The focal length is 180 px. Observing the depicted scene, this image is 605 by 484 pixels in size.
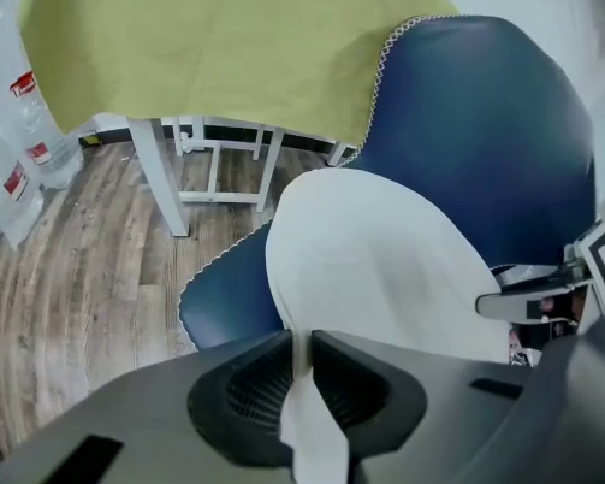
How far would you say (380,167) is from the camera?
31.6cm

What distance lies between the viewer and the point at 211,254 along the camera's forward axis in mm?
633

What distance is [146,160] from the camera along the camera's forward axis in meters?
0.30

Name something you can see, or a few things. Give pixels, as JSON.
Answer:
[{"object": "cushion", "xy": [373, 266]}]

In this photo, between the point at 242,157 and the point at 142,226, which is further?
the point at 242,157

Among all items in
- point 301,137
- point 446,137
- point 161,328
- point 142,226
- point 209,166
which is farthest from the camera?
point 301,137

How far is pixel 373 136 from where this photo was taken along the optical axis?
296 mm

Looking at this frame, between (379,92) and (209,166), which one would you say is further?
(209,166)

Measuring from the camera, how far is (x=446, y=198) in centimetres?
27.0

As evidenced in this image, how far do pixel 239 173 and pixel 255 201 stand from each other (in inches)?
9.11

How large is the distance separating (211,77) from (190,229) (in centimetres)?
58.2

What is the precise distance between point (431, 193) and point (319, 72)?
275 mm

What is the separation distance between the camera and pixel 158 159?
31.3 cm

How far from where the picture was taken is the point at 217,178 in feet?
2.59

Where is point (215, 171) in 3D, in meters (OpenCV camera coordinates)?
(-0.363, -0.294, 0.690)

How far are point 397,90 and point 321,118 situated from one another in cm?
13.4

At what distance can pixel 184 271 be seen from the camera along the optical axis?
0.58 metres

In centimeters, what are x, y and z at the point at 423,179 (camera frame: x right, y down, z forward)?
(21.6, -10.9, 27.9)
